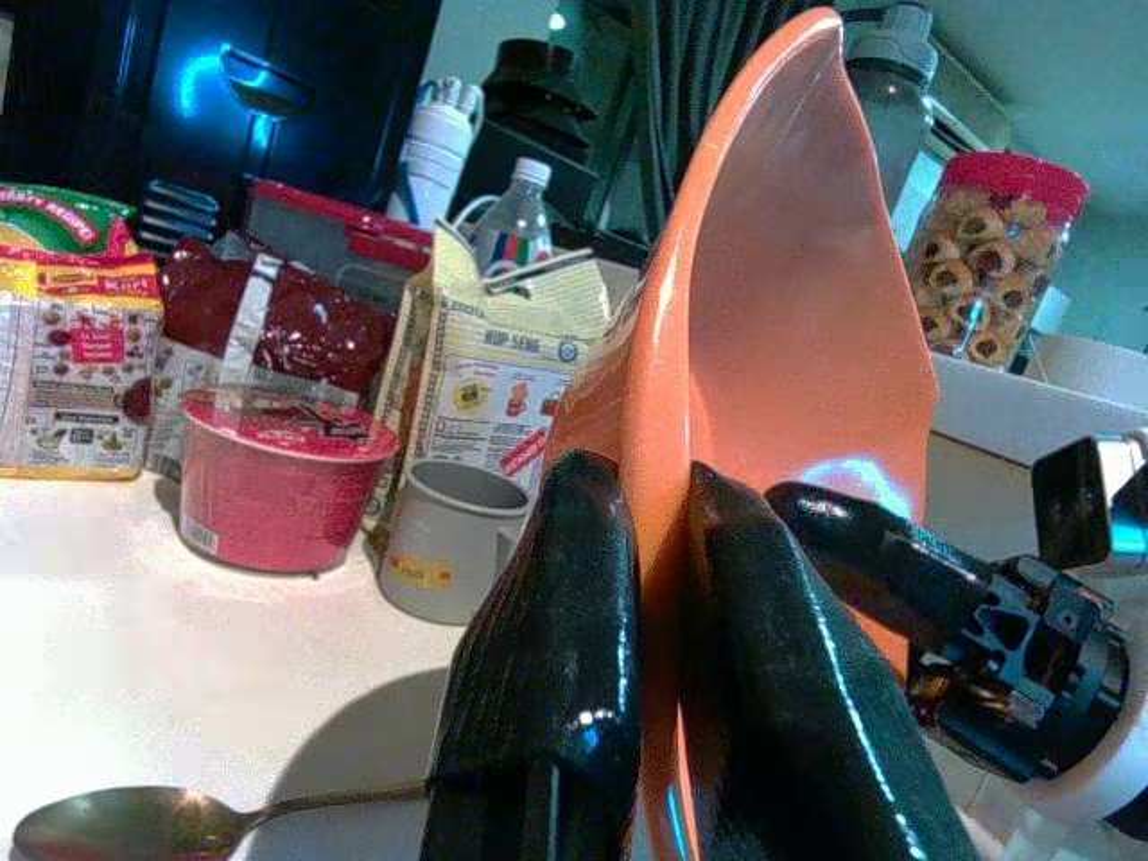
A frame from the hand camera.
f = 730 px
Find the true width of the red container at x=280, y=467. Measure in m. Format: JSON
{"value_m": 0.106}

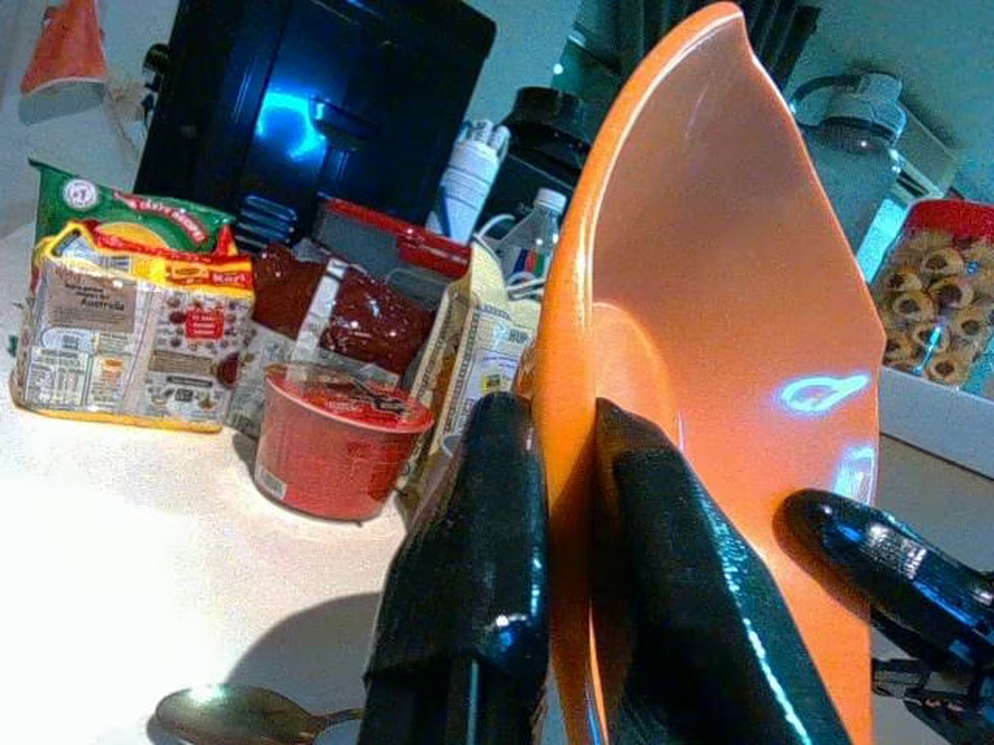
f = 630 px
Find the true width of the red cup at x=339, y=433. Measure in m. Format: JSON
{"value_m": 0.104}

